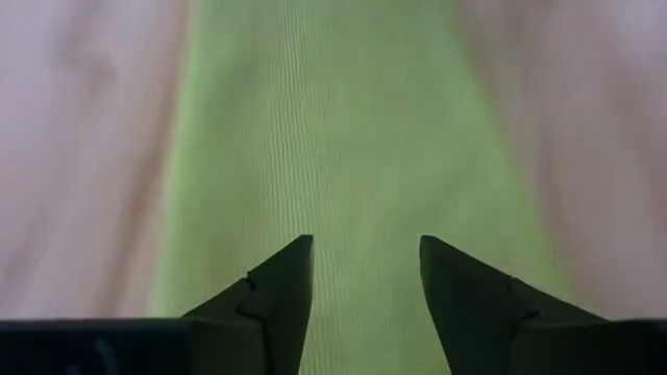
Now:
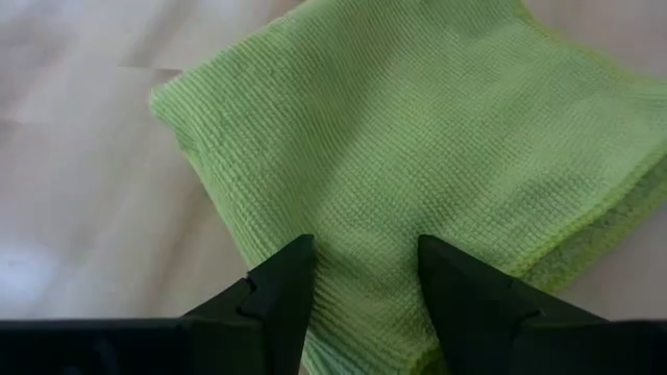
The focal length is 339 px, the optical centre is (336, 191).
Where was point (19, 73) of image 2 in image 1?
out of view
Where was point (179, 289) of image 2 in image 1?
[157, 254]
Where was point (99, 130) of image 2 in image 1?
[56, 141]
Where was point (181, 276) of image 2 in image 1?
[157, 245]
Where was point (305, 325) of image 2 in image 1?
on the gripper
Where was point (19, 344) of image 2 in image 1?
on the gripper
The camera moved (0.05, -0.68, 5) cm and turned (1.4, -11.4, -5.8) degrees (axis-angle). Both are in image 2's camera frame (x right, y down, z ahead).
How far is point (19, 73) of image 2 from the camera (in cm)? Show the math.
In image 1: out of view, so can't triangulate
Depth ≈ 17.6 cm
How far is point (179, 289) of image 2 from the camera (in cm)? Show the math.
In image 1: (157, 254)
Lens distortion: small
Without the rotation = (157, 254) rotated by (-1.4, 11.4, 5.8) degrees = (230, 243)
Disparity in x = 230 - 179 = 51 px
Pixels from centre = 230 - 336 = -106 px
Depth = (focal length × move right - pixels from centre × move ahead) / disparity = (339 × 0.05 - (-106) × 5) / 51 = (16.95 - (-530)) / 51 = 546.95 / 51 = 10.7 cm
